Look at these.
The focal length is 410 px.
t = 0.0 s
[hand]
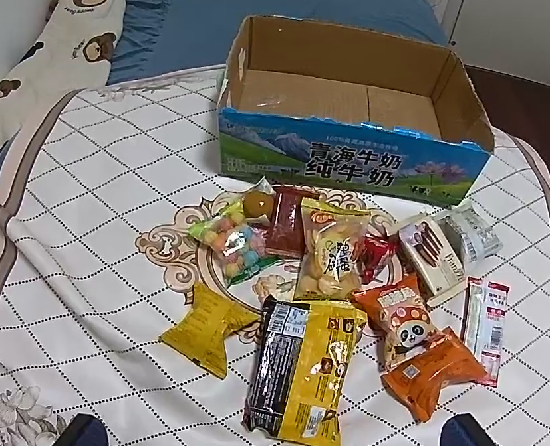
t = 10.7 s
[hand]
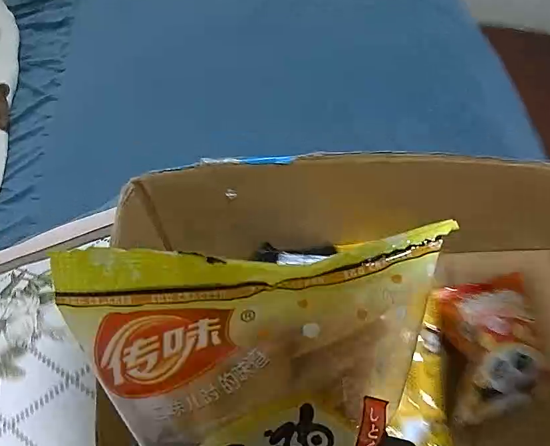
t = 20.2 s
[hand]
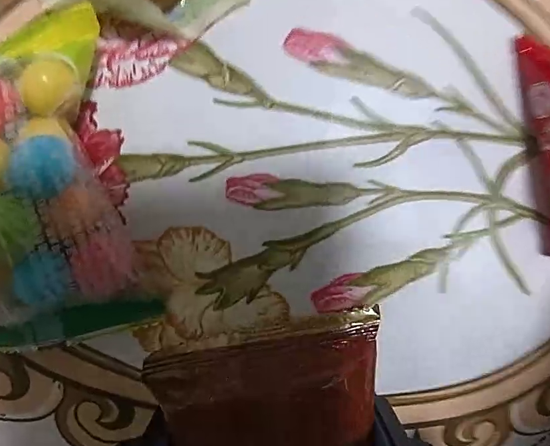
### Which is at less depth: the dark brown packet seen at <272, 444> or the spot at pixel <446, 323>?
the dark brown packet seen at <272, 444>

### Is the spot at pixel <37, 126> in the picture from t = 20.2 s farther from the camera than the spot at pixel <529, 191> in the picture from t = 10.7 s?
no

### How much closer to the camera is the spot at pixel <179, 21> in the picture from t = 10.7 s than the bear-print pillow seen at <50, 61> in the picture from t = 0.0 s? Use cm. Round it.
24 centimeters

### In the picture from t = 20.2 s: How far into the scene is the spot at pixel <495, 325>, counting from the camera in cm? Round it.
approximately 13 centimeters

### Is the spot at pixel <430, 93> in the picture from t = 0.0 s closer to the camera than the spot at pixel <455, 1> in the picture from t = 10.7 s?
yes

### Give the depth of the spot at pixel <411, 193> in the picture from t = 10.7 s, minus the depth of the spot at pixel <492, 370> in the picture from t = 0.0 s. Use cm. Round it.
-20 centimeters

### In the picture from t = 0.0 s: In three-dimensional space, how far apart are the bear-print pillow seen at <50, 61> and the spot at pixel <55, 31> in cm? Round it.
approximately 15 centimeters

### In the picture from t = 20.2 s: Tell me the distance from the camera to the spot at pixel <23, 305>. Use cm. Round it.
approximately 10 centimeters

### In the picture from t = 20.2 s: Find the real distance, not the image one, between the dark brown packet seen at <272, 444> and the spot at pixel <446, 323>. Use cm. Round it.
approximately 8 centimeters

